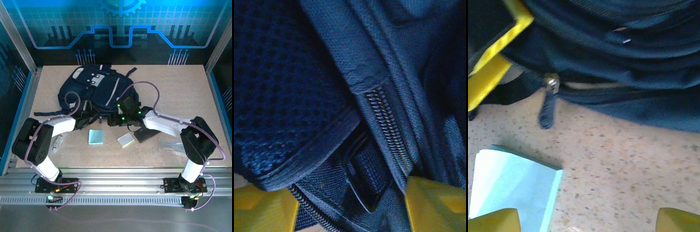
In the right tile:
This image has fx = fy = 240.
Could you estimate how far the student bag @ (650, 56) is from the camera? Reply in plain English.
The student bag @ (650, 56) has a depth from the camera of 13.6 cm.

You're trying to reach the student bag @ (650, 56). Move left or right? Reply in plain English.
The side of the gripper that the student bag @ (650, 56) is on is the right.

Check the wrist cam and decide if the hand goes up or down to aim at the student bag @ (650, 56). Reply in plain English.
In the wrist camera image, pointing straight at the student bag @ (650, 56) requires the gripper to move up.

